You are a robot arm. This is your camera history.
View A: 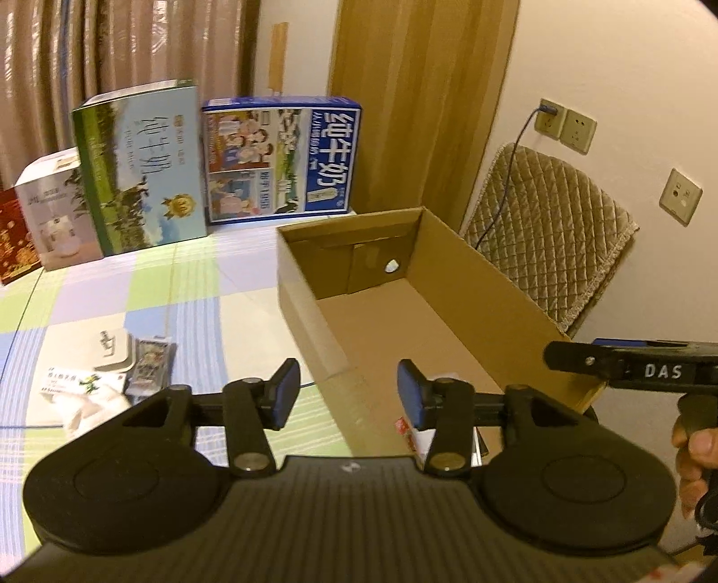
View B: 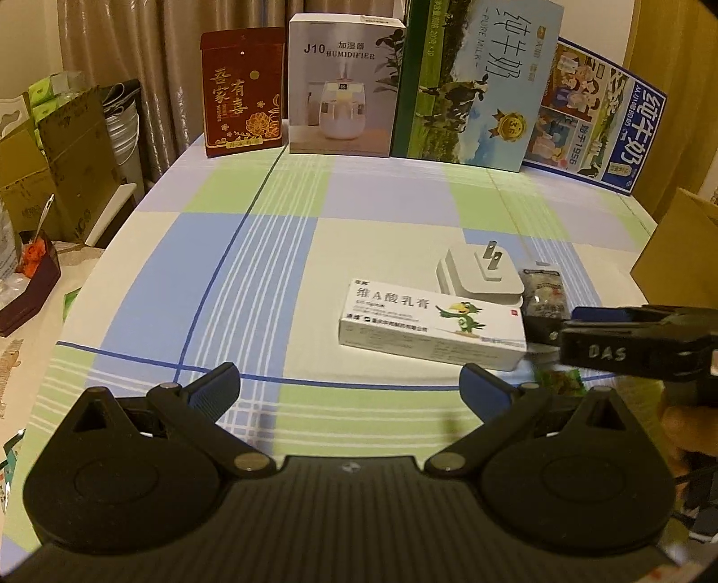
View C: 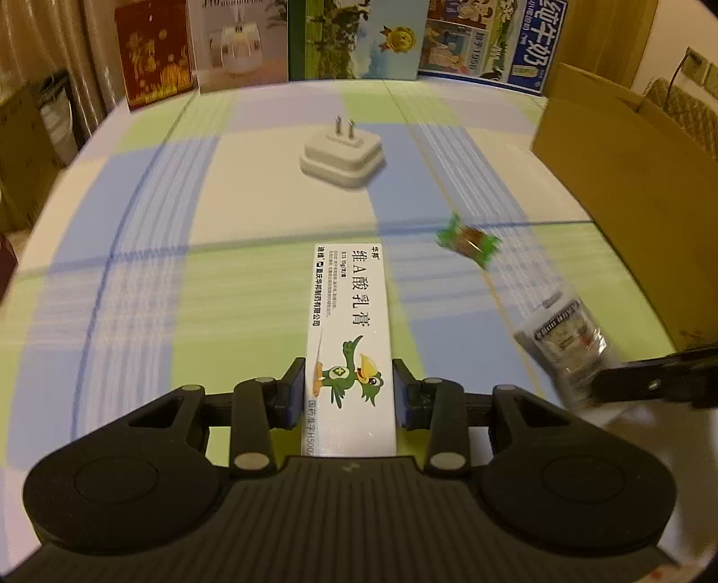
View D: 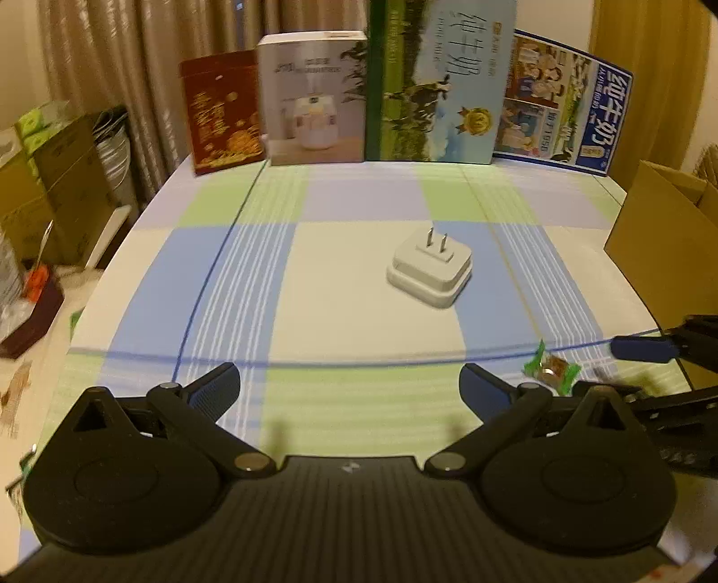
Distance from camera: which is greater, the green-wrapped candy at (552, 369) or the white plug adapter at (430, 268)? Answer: The white plug adapter lies farther out.
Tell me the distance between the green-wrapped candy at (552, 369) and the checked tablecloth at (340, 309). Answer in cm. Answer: roughly 17.2 centimeters
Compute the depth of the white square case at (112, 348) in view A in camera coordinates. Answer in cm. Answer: 32.0 centimeters from the camera.
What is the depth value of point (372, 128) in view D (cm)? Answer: Depth: 41.9 centimeters.
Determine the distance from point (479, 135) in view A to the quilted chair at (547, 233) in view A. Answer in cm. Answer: approx 34.4 centimeters
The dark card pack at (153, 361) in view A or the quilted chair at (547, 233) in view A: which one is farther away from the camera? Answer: The farther one is the quilted chair.
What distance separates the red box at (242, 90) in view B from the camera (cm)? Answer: Roughly 34.8 centimeters.
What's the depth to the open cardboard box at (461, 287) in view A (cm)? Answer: Somewhere near 42.2 centimeters.
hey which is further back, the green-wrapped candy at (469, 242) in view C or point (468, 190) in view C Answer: Point (468, 190) in view C is further away.
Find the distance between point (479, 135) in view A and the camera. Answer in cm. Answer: That's 82.2 centimeters.
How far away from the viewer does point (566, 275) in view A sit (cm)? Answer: Close to 64.3 centimeters.
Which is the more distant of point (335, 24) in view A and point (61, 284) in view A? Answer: Point (335, 24) in view A sits farther back.
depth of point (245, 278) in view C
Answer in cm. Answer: Depth: 21.6 centimeters.
